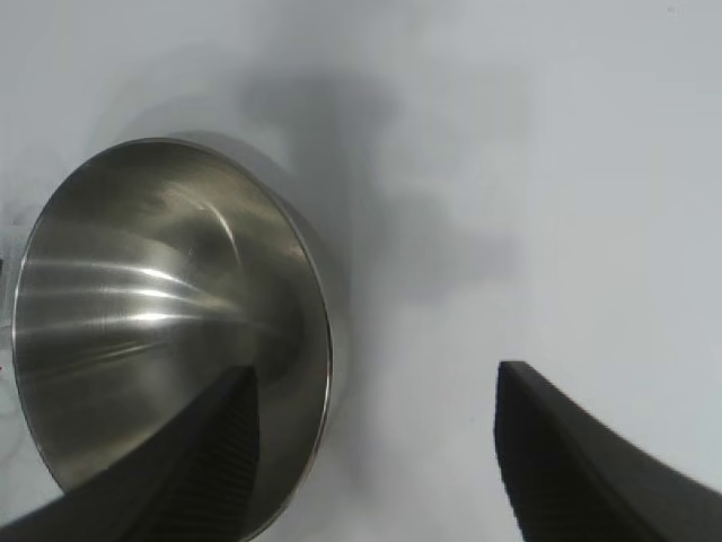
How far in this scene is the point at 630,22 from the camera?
0.928 ft

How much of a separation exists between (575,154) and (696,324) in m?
0.097

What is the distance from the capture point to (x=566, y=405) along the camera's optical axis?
0.098m

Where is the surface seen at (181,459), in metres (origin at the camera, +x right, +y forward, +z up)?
(-0.026, 0.083, -0.028)

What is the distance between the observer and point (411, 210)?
316 millimetres

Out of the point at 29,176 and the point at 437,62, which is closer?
the point at 437,62

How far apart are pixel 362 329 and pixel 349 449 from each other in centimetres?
6.7

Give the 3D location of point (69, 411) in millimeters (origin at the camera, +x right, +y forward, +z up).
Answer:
(-152, 301, -79)

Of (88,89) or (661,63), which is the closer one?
(661,63)

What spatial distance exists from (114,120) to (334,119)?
0.523 feet

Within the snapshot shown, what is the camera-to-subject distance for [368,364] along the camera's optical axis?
320 mm

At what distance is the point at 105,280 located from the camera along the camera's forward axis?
0.322 m

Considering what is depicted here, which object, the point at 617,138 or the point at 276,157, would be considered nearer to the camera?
the point at 617,138

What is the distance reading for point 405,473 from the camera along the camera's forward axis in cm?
30.8

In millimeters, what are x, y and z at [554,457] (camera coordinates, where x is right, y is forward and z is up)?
(29, 89, -31)

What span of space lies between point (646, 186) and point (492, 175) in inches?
2.85

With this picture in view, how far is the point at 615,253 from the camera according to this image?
280 mm

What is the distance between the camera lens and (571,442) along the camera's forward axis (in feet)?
0.282

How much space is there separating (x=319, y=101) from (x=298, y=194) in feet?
0.183

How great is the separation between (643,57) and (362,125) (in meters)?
0.144

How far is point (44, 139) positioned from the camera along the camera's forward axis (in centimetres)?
41.0
